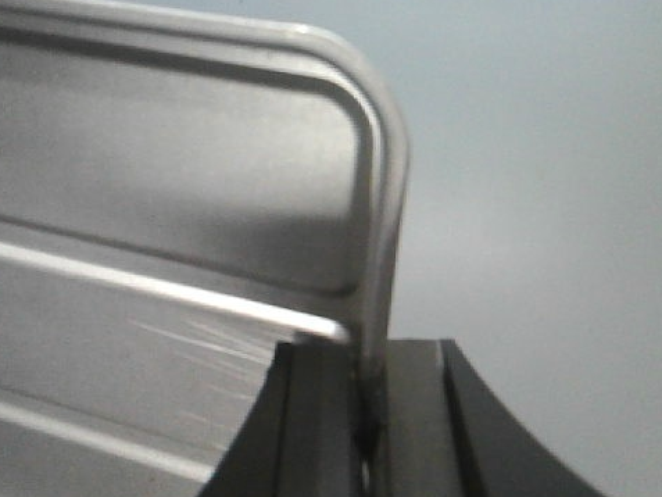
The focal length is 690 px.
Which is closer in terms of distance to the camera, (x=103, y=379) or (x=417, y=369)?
(x=417, y=369)

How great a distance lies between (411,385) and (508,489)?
1.17 inches

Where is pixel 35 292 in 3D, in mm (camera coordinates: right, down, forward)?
(-61, 9, 147)

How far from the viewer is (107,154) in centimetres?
13.6

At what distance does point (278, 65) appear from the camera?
119 mm

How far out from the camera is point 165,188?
0.134 meters

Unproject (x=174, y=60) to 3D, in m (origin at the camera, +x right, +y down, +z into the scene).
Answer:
(-0.029, -0.035, 0.126)

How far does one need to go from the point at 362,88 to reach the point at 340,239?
27mm

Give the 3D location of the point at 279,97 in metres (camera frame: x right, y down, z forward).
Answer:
(-0.009, -0.027, 0.122)

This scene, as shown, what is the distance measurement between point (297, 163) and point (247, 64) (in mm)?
20

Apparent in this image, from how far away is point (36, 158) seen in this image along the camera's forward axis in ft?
0.462

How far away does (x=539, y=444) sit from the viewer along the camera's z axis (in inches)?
3.37

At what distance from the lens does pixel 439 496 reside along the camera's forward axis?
8.4 cm

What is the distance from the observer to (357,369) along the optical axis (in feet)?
0.368

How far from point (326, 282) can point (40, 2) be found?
7.4cm

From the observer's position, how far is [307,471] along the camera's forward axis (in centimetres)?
8.4

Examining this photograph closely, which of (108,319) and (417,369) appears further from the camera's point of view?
(108,319)

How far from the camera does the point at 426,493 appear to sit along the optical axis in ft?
0.276

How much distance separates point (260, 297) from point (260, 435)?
0.041 m

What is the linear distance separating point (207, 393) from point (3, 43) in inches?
3.16
